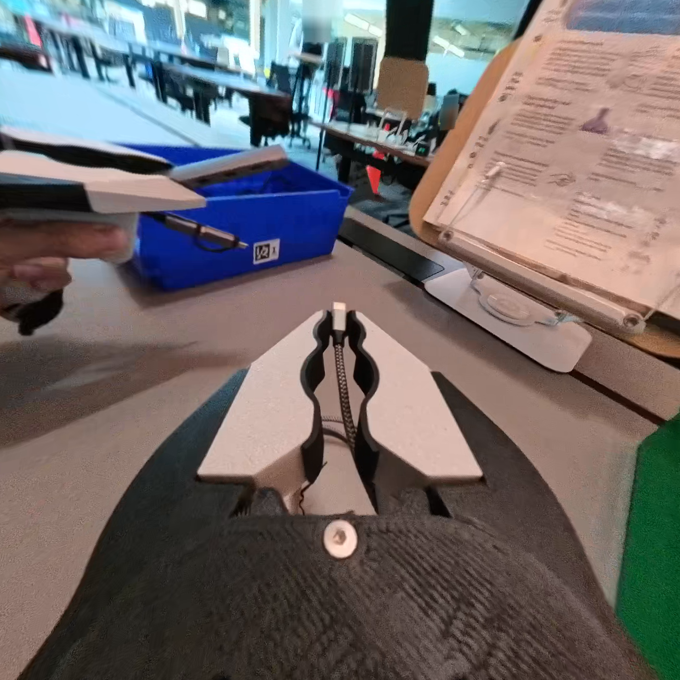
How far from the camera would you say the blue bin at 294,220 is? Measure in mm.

382 millimeters

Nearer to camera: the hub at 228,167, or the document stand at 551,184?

the hub

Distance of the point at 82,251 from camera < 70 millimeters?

no

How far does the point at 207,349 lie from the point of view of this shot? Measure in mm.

277 millimeters

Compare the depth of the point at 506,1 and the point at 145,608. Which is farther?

the point at 506,1

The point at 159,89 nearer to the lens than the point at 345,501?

no

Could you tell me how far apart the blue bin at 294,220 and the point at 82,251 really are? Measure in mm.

255 millimeters

